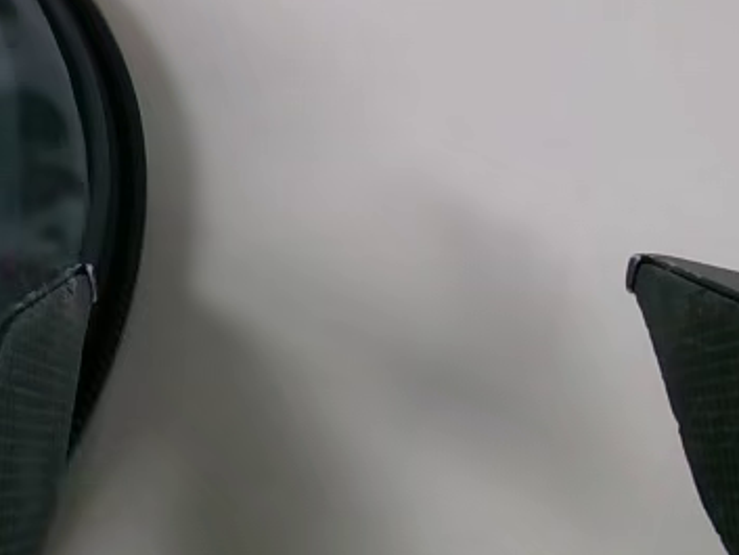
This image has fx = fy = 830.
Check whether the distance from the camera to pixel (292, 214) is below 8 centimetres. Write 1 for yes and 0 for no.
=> 0
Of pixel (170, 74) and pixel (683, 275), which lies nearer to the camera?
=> Pixel (683, 275), I think.
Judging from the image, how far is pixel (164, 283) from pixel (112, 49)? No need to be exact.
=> My estimate is 5 centimetres.
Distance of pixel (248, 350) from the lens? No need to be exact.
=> 14 centimetres or so.
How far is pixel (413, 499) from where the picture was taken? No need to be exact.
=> 13 centimetres or so.
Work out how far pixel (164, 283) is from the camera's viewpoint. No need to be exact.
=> Looks like 14 centimetres.
